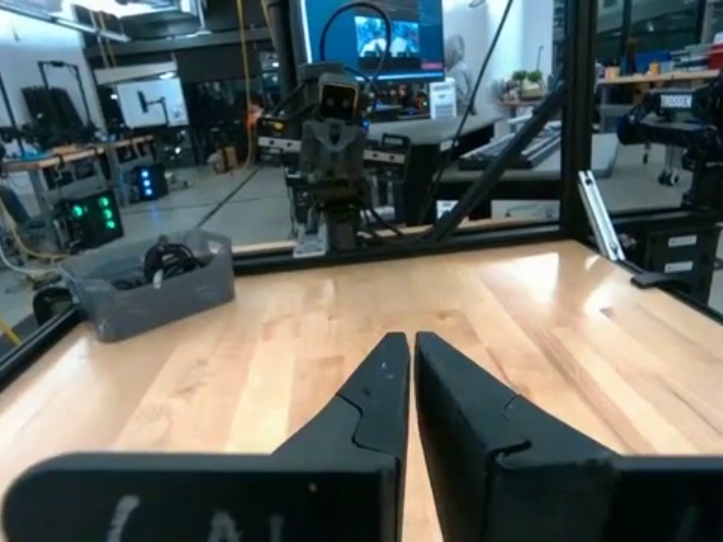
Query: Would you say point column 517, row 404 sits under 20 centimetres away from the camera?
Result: Yes.
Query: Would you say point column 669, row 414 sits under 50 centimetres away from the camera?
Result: Yes.
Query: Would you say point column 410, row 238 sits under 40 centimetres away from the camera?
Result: No.
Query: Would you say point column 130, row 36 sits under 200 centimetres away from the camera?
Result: No.
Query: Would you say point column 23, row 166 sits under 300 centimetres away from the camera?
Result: No.
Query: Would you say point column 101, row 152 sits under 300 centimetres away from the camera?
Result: No.
